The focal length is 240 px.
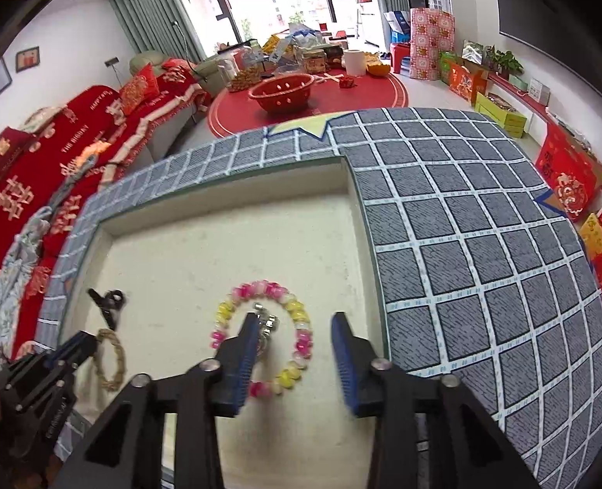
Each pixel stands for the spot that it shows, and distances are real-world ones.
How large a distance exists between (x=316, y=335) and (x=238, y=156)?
22.4 centimetres

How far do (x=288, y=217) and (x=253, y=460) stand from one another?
0.17 m

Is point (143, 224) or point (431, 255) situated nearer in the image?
point (431, 255)

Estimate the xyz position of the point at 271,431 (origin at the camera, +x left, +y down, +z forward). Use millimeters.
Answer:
(16, 104, 103)

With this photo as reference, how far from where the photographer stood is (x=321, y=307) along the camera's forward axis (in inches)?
5.60

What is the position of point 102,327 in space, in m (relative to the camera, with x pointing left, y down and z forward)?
(0.196, 0.078, 0.165)

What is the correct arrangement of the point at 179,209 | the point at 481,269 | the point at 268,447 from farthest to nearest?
the point at 179,209 → the point at 481,269 → the point at 268,447

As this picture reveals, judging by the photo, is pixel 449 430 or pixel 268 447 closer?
pixel 449 430

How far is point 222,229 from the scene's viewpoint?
195 mm

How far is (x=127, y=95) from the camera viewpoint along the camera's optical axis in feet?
4.30

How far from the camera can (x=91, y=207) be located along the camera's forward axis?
329mm

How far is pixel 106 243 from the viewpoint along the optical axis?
0.22 metres

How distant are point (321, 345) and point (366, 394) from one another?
0.217 feet

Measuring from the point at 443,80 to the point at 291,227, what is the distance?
2.49m

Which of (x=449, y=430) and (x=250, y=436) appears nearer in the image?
(x=449, y=430)

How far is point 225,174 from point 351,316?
200 millimetres

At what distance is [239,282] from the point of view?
6.40 inches

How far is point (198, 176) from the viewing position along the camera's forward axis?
0.26 m

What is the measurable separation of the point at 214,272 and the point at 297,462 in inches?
5.62

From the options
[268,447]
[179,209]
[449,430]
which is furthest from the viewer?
[179,209]

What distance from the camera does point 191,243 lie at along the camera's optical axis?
19.4 cm

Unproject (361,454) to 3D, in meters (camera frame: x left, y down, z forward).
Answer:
(-0.034, 0.111, 0.088)

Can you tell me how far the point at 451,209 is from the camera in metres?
0.16
